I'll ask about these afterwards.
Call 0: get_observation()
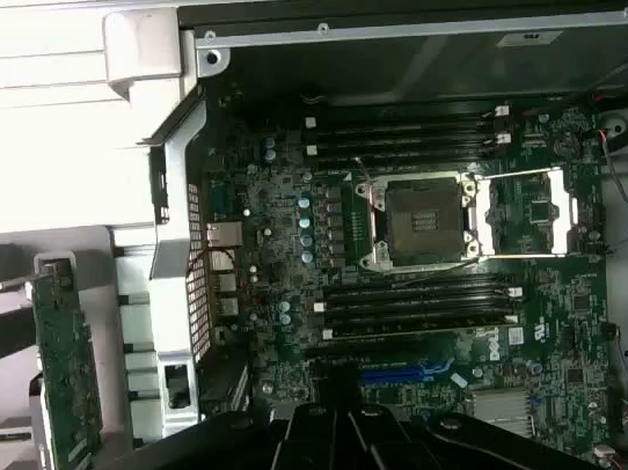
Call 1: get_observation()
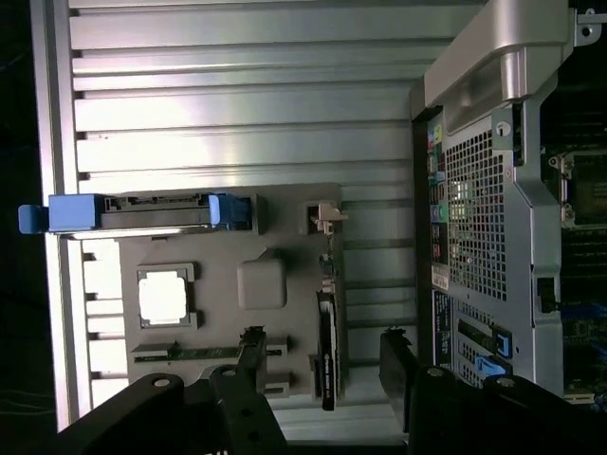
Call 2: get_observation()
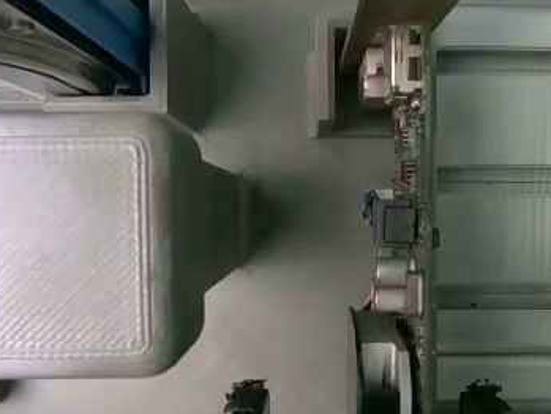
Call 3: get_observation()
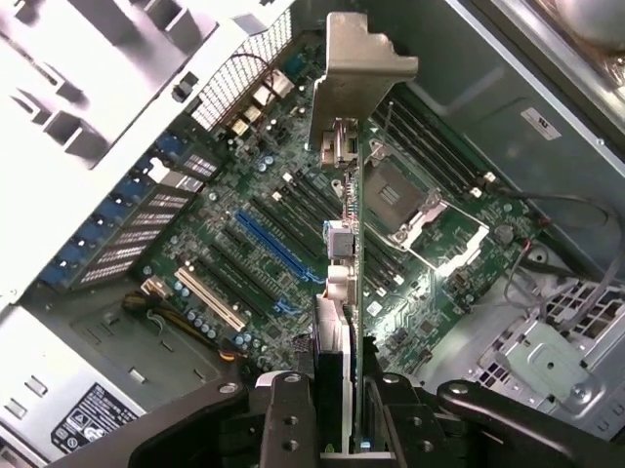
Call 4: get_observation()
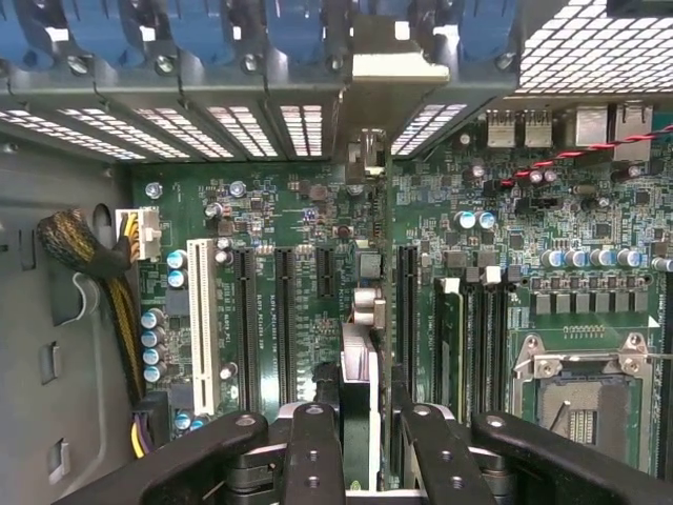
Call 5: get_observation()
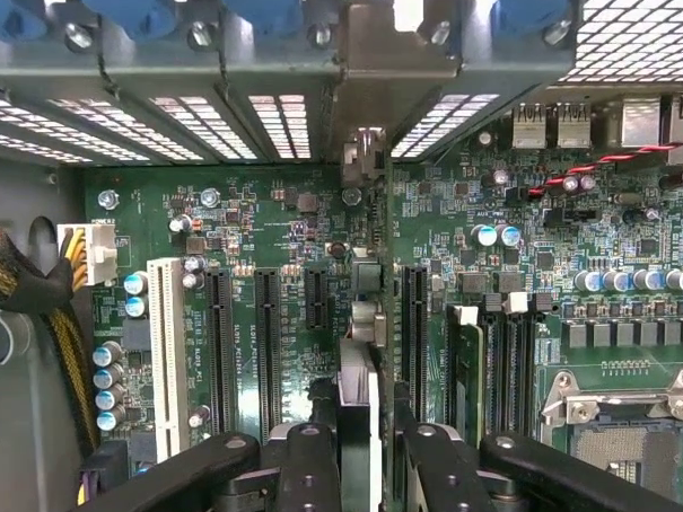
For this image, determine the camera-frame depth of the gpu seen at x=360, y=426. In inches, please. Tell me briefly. Looks like 4.8 in.
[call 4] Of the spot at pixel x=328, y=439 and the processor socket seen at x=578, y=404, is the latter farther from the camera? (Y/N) Y
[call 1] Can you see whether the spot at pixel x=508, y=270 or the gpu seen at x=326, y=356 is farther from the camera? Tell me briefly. The gpu seen at x=326, y=356, I'd say.
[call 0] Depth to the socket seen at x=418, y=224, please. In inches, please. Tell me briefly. It's about 13.9 in away.
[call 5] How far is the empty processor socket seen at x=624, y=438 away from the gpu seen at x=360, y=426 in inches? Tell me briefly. I get 5.7 in.
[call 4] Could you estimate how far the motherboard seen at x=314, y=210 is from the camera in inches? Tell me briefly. It's roughly 8.2 in from the lens.
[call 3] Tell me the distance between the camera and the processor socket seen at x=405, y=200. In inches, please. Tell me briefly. Maybe 15.3 in.
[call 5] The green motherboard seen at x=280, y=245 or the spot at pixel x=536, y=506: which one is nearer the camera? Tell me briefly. the spot at pixel x=536, y=506
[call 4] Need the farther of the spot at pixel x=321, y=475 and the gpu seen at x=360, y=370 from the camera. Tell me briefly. The gpu seen at x=360, y=370 lies farther out.
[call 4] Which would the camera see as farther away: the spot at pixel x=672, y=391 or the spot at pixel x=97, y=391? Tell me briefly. It's the spot at pixel x=672, y=391.
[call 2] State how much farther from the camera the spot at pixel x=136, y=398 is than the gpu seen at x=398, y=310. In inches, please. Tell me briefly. Something like 2.9 in.
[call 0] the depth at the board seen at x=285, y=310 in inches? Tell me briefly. 13.6 in, roughly.
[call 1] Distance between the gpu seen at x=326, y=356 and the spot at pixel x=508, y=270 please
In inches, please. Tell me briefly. About 5.8 in.
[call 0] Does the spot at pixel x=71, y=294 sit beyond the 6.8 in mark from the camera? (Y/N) Y
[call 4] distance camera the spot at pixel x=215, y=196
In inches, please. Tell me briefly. Looks like 8.1 in.
